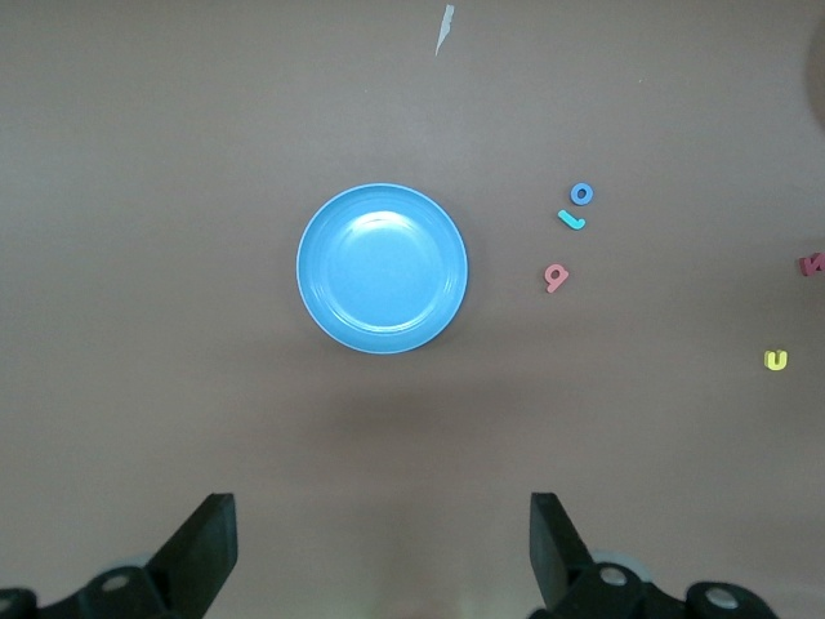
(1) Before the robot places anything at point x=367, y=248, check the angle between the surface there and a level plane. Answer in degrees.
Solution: About 1 degree
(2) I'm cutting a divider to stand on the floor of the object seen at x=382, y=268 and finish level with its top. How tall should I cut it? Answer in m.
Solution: About 0.018m
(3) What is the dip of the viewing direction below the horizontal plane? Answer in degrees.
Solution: About 80 degrees
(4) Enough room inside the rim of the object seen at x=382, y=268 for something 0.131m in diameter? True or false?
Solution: True
